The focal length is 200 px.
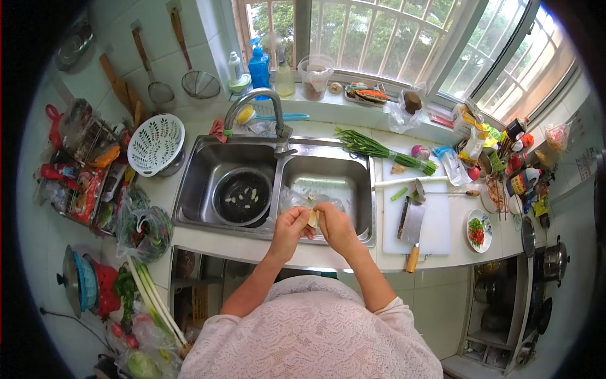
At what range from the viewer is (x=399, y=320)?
0.301m

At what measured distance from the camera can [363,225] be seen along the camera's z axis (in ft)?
2.503

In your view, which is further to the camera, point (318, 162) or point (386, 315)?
point (318, 162)

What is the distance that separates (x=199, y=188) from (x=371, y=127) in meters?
0.839

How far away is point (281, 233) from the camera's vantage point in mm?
355

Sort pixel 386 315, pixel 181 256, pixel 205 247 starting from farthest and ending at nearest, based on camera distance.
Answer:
pixel 181 256
pixel 205 247
pixel 386 315

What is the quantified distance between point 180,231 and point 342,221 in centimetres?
59.9

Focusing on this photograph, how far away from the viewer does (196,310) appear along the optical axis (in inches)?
36.69

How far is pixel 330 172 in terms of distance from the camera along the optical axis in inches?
33.28

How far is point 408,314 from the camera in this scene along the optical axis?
1.096ft

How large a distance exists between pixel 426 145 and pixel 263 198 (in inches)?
32.11

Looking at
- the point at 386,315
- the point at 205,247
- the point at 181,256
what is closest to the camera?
the point at 386,315

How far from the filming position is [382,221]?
0.660 meters

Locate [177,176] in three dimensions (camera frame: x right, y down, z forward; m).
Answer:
(-0.571, -0.098, 0.669)

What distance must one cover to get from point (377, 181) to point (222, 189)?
67.7 centimetres

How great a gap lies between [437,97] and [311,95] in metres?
0.599

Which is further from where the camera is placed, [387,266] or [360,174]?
[360,174]

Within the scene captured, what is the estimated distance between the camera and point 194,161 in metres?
0.743

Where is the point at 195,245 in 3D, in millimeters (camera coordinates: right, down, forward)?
(-425, 167, 592)

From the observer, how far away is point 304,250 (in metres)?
0.607

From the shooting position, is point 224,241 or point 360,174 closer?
point 224,241

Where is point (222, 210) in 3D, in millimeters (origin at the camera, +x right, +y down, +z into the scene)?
(-418, 52, 828)

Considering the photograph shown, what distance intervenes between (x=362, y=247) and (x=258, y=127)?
49.0 centimetres
